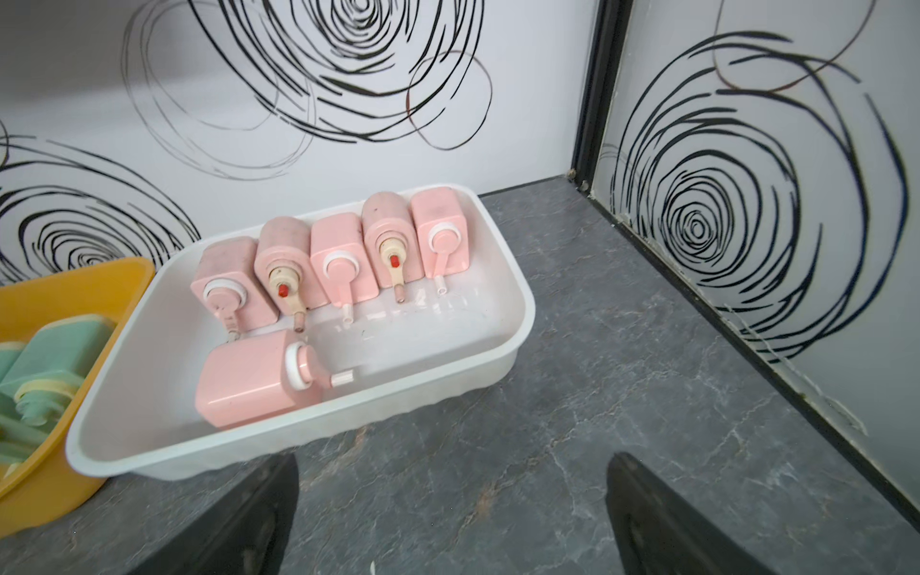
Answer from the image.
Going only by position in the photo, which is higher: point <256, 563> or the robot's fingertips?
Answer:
the robot's fingertips
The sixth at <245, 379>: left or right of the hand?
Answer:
left
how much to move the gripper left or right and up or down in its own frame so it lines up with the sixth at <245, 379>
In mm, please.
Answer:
149 to the left / 71 down
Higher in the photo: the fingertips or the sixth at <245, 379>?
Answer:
the sixth at <245, 379>
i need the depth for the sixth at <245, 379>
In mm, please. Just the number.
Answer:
231
